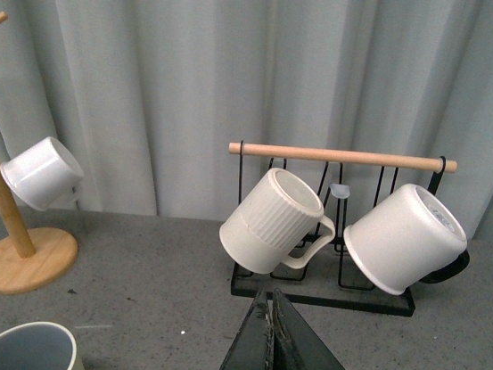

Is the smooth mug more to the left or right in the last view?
Right.
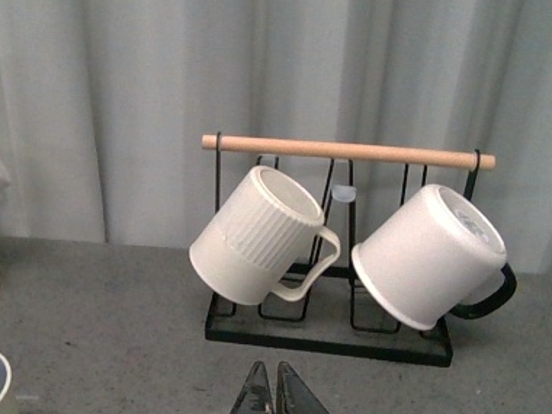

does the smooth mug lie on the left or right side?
Right.
